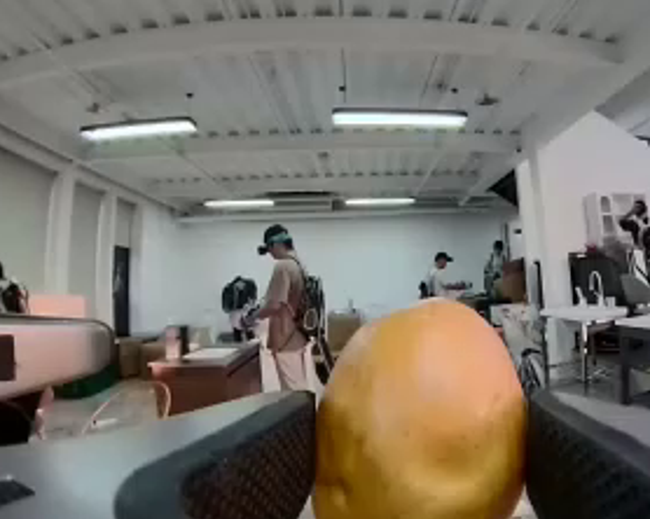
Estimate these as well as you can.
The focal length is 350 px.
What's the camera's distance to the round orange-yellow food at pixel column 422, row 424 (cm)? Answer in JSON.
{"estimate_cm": 8.0}
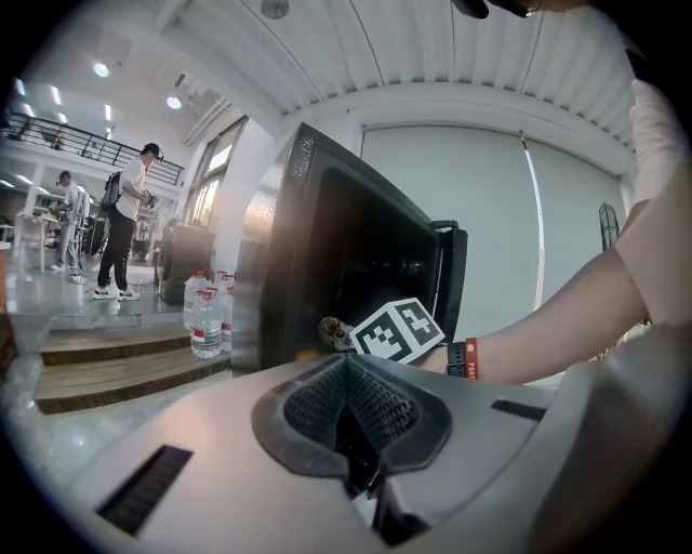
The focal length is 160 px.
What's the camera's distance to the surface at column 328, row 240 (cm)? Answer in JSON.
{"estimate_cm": 52.1}
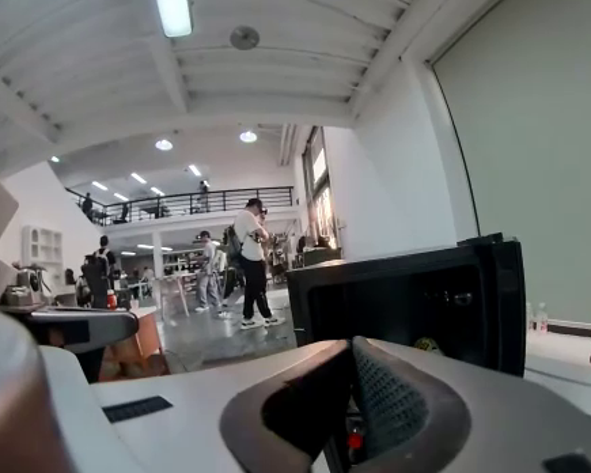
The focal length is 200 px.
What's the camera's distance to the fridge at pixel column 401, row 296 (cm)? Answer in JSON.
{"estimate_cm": 58.8}
